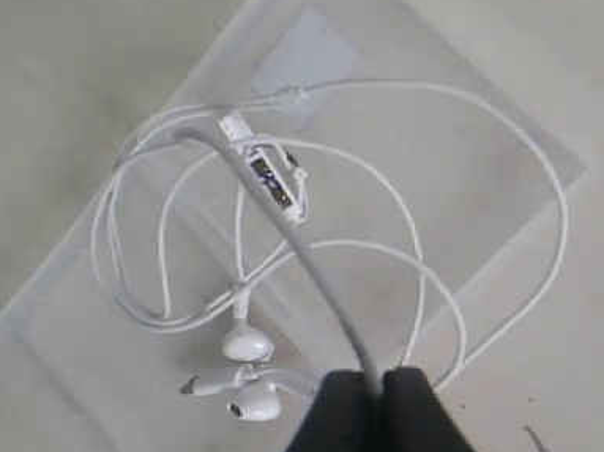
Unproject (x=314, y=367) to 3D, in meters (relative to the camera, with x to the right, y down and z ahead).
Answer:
(0.004, 0.045, 0.248)

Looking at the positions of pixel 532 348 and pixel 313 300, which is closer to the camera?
pixel 532 348

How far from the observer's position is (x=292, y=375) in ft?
0.825

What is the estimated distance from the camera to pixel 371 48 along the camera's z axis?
0.235 m

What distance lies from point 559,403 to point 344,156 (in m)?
0.097

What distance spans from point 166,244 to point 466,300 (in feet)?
0.344

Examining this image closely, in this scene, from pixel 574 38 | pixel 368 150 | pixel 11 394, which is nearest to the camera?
pixel 574 38

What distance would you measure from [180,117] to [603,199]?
138mm

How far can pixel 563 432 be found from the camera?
21.8 cm

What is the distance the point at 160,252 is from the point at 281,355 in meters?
0.056

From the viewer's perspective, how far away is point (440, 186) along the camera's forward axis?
0.228 metres

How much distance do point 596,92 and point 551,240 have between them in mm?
43

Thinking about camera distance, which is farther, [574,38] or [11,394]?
[11,394]

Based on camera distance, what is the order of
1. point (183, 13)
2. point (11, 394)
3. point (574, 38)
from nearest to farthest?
point (574, 38) → point (183, 13) → point (11, 394)

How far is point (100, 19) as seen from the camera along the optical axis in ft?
0.916

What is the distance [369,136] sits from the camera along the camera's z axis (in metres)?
0.237

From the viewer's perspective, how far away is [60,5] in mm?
286

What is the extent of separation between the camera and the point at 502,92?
8.66 inches

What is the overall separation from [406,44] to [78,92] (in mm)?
123

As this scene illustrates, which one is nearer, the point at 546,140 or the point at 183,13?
the point at 546,140

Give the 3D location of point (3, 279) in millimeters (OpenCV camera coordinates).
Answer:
(-111, 20, 304)

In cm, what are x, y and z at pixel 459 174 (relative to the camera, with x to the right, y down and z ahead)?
(4.6, -1.5, 22.6)

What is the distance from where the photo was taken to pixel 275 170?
25.1cm
